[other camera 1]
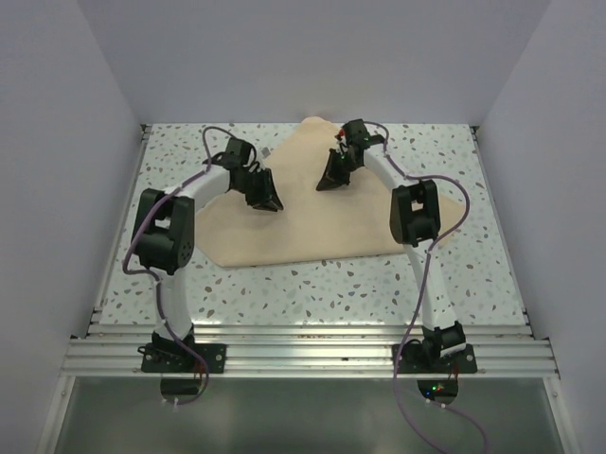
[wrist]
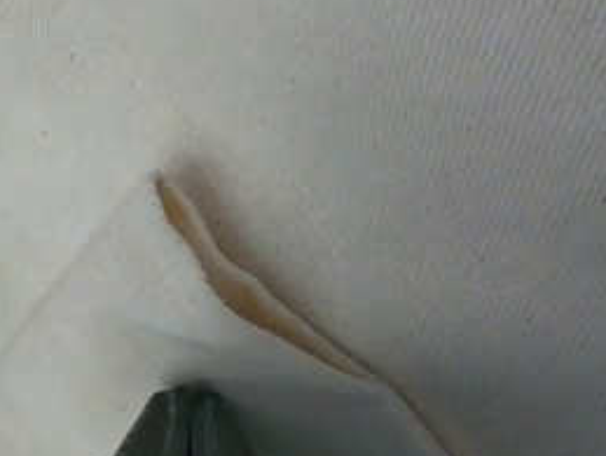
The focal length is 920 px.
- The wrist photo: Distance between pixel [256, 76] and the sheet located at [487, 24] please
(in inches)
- 1 in.
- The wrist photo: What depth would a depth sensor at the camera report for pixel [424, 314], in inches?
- 4 in.
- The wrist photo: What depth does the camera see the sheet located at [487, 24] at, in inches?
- 3 in.
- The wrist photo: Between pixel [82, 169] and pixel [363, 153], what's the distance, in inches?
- 2 in.
